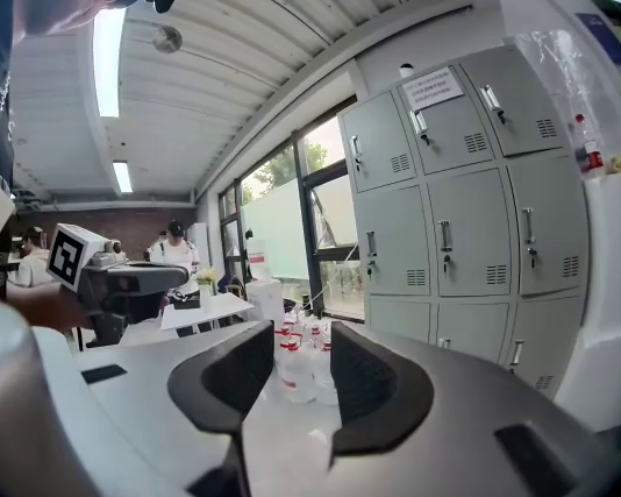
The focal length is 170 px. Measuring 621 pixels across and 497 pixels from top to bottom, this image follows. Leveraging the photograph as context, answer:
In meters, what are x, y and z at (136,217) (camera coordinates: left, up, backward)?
(4.214, 0.699, -3.135)

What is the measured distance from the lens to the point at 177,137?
1.846 m

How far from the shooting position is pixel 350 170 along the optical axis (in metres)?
0.775

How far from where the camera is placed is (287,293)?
260.3 cm

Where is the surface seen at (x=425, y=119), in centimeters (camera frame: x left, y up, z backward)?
(-45.2, 48.9, -51.8)

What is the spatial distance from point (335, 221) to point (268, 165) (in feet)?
4.821

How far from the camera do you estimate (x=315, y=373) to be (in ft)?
3.876

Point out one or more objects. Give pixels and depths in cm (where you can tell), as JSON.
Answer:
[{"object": "lockers", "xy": [449, 220], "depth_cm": 53.2}, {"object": "water jugs", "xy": [295, 361]}]

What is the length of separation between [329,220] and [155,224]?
4377mm

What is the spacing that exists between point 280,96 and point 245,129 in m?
0.743

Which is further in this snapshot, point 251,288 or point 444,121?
point 251,288

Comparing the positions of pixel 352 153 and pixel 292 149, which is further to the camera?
pixel 292 149

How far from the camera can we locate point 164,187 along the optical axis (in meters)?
3.265

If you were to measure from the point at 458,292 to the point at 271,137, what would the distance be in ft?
7.780

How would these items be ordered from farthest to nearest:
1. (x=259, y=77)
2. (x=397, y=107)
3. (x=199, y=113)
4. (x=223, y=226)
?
(x=223, y=226) > (x=199, y=113) > (x=259, y=77) > (x=397, y=107)

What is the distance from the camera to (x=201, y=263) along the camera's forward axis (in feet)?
11.069

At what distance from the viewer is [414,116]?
541 mm

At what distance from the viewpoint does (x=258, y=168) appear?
259.1 cm
